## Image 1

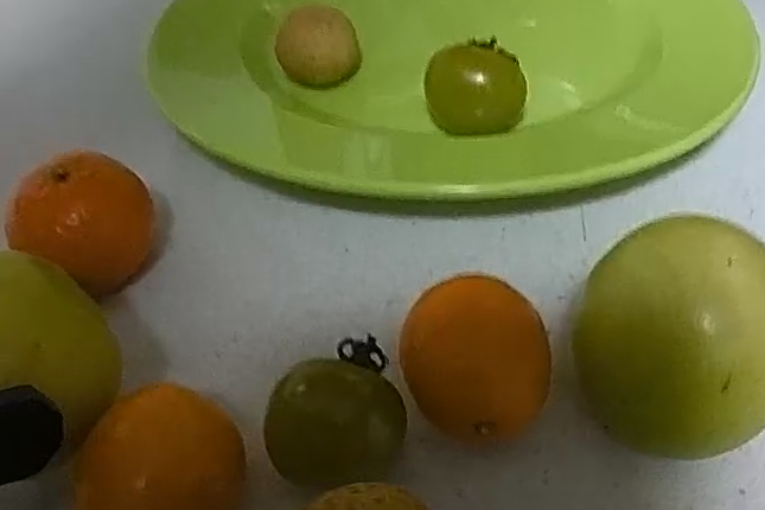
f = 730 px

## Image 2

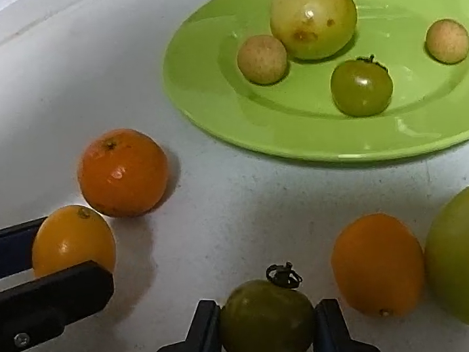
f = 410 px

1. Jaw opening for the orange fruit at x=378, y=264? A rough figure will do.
roughly 0.03m
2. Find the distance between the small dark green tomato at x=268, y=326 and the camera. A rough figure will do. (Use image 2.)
roughly 0.11m
